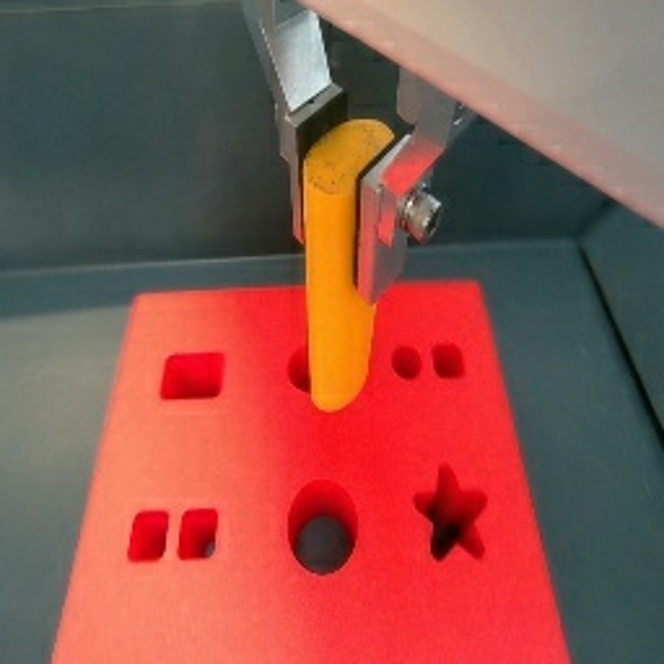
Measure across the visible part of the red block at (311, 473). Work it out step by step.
Actual size ≈ 22.6 cm
Edges: (97, 473), (522, 473)
Size in pixels = 522 − 97 = 425 px
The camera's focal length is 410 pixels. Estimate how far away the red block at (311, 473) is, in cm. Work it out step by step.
Depth = focal length × actual size ÷ size in pixels = 410 × 22.6 ÷ 425 = 21.8 cm
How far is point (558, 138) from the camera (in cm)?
6.5
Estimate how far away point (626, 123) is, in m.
0.058
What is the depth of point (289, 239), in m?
0.340
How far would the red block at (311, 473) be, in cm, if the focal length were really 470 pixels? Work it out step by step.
Depth = focal length × actual size ÷ size in pixels = 470 × 22.6 ÷ 425 = 25.0 cm
